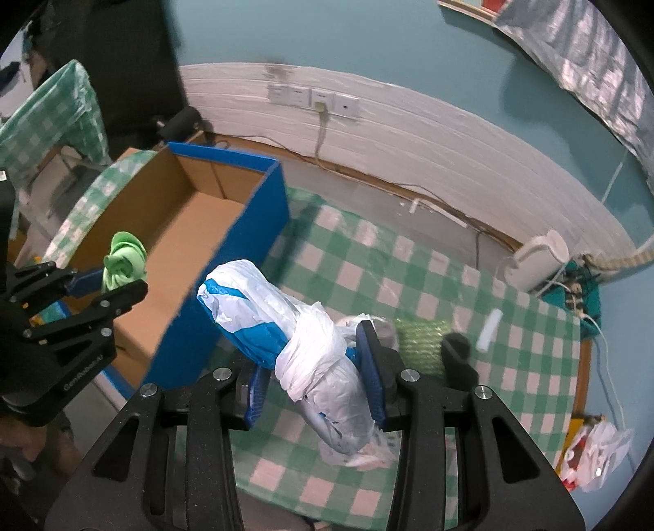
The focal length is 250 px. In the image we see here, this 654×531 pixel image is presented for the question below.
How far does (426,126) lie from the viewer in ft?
2.073

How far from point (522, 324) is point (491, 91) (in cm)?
58.6

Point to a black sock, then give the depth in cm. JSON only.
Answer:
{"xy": [460, 355], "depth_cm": 25.0}

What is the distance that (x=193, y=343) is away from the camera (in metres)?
0.230

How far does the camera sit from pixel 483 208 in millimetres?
753

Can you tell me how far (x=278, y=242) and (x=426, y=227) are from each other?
0.668 m

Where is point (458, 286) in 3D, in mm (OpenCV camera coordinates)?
(208, 33, 328)

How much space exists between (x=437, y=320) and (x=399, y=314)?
0.192ft

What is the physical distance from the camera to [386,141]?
29.43 inches

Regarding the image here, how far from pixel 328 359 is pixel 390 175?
88.8 centimetres

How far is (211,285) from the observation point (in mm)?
91

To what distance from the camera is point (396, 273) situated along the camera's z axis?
33.9 centimetres

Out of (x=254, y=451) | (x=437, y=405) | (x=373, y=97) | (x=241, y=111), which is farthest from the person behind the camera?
(x=241, y=111)

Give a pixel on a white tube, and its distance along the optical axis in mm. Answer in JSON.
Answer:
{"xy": [489, 327], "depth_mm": 298}

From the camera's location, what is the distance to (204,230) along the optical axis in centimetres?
37.1

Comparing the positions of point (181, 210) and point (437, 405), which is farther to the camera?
point (181, 210)

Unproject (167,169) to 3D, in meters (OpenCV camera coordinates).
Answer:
(-0.249, -0.159, 0.350)

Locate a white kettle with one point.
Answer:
(536,262)

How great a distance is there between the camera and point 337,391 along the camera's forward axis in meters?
0.092

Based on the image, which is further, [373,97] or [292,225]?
[373,97]
